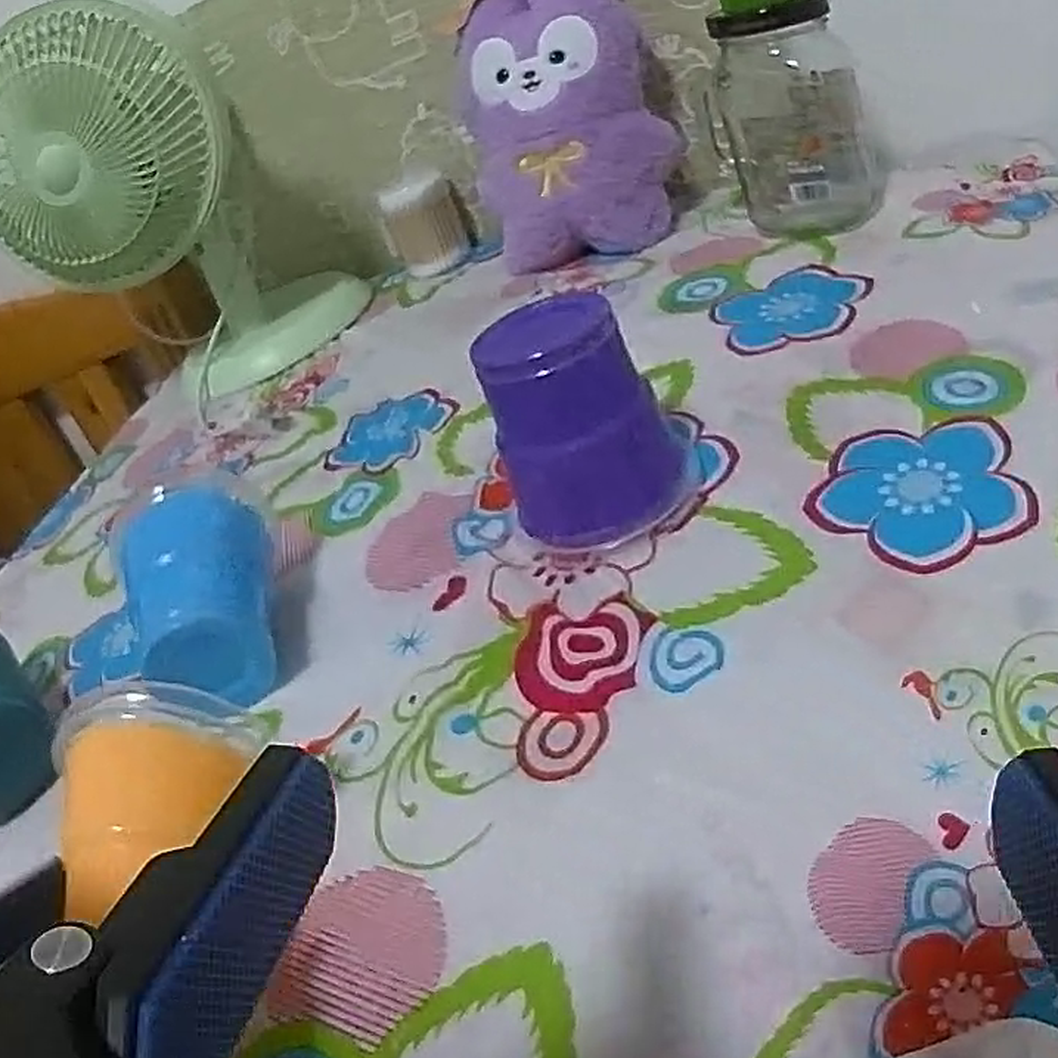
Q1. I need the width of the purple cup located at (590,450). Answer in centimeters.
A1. 5.8 centimeters.

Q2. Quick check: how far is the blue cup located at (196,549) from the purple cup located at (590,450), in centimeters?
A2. 15.6 centimeters.

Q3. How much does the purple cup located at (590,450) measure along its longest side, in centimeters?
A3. 9.2 centimeters.

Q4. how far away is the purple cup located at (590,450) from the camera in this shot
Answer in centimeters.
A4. 31.2 centimeters.

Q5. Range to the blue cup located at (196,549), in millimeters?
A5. 313 millimeters.

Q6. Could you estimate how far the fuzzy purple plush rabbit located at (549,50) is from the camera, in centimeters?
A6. 53.9 centimeters.

